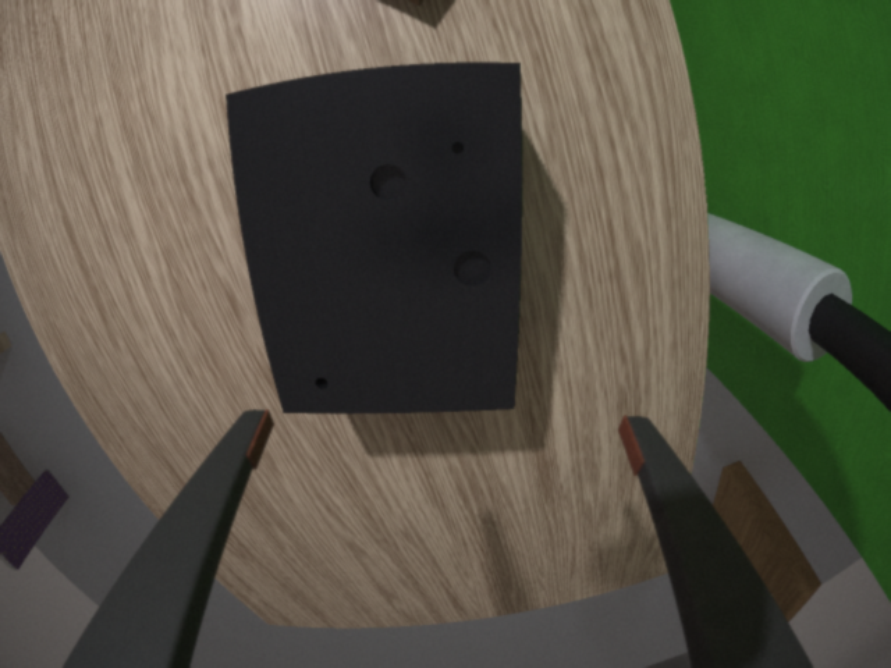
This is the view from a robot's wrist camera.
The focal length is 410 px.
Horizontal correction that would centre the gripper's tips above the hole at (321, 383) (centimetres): 7.9 cm
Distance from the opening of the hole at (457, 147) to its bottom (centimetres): 0.7 cm
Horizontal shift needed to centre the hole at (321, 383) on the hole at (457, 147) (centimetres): 13.3 cm
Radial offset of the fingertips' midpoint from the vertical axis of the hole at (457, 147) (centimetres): 6.7 cm
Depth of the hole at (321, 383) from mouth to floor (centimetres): 0.9 cm
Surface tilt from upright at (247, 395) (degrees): 90 degrees
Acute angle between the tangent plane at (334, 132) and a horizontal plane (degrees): 0 degrees
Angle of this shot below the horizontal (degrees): 64 degrees
